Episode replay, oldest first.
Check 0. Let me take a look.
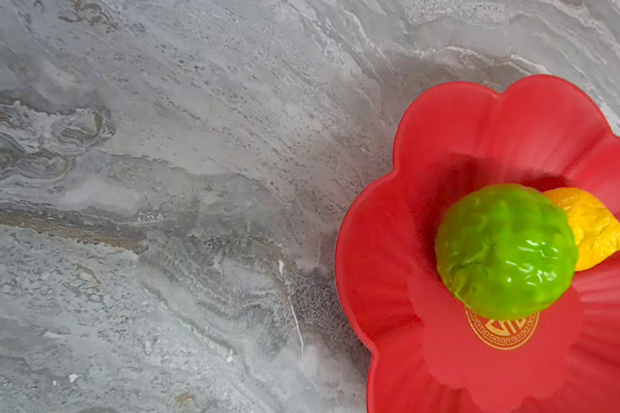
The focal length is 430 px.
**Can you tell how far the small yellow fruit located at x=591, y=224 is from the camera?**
257 mm

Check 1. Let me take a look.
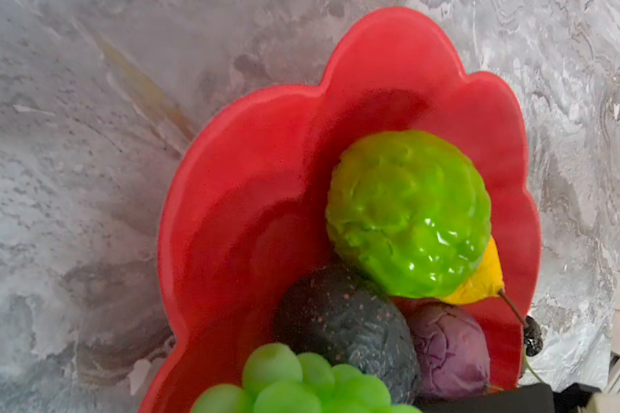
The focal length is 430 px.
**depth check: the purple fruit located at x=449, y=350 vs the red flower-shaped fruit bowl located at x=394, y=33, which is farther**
the purple fruit

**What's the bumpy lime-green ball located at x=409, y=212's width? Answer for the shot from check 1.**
70 mm

